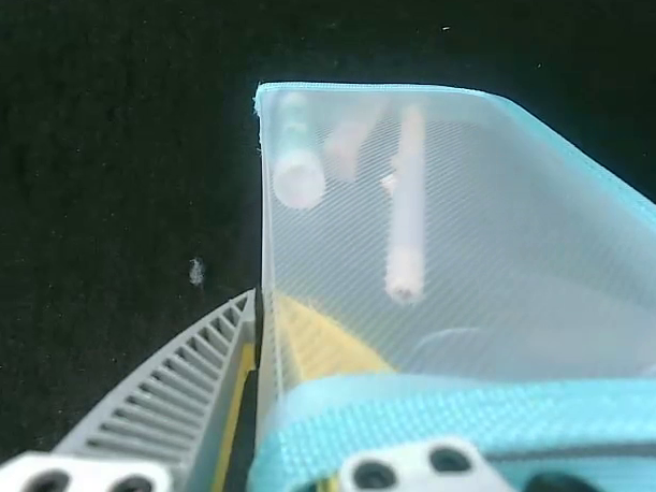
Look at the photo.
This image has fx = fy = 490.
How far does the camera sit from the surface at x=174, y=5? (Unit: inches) 10.0 inches
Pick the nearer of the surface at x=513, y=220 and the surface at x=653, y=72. The surface at x=513, y=220
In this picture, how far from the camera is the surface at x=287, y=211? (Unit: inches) 7.8 inches
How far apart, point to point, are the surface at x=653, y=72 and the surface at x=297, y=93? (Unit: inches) 7.5 inches
